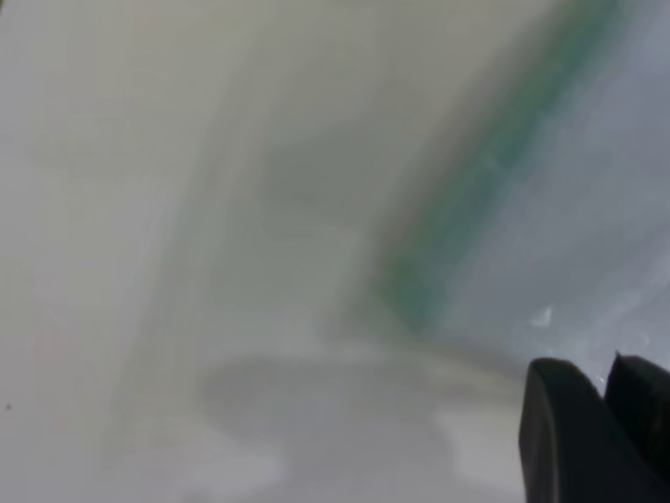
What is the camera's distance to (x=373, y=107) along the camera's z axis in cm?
20.1

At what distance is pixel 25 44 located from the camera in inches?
7.92

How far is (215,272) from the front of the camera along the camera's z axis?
206mm

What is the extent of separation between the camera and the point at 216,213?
0.203m

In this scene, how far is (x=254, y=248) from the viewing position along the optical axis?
0.205 meters

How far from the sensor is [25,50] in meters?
0.201
